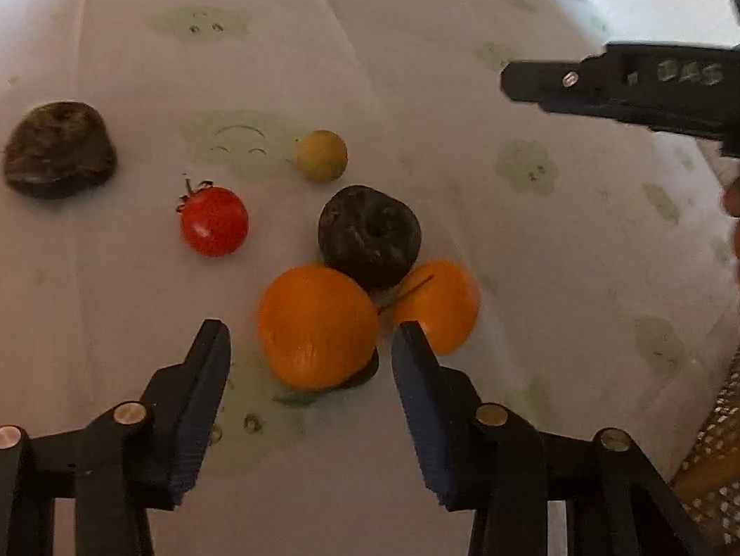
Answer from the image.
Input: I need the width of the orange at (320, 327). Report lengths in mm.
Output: Around 39 mm across.
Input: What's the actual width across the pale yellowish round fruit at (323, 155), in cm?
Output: 2.3 cm or so.
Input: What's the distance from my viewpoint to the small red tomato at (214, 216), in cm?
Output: 15.4 cm or so.
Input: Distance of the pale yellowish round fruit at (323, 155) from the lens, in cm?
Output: Its depth is about 18.8 cm.
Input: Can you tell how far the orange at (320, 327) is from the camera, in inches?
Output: I'd say 5.1 in.
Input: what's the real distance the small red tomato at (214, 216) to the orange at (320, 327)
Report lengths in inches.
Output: About 2.2 in apart.
